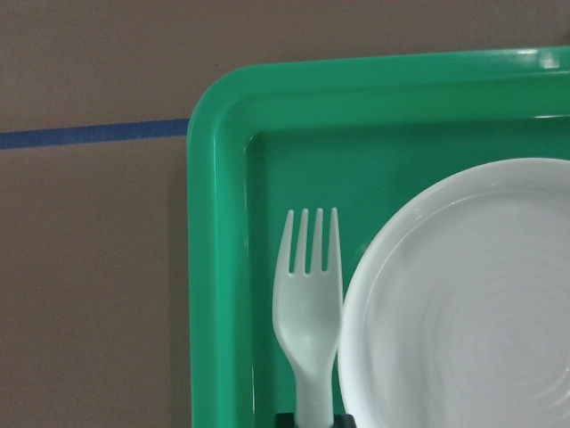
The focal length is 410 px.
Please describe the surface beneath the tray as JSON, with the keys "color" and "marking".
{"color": "brown", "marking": "blue stripe"}
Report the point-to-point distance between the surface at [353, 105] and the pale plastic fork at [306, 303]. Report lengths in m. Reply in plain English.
0.087 m
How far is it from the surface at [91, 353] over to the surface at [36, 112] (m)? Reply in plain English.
I get 0.125 m.
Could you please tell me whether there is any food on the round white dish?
No, the visible part of the dish is empty.
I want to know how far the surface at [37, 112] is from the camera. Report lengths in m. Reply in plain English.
Close to 0.212 m.
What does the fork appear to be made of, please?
White plastic
